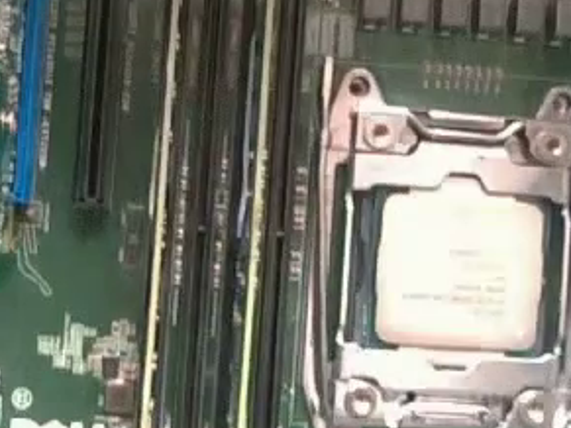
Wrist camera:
Question: How wide is the square CPU socket @ [458, 285] where the fingers would close on it? No need to be exact. Tell me briefly.
Answer: Just about 4cm.

Question: Estimate depth: the square CPU socket @ [458, 285]. No need to be exact. Tell me briefly.
Answer: That's 20cm.

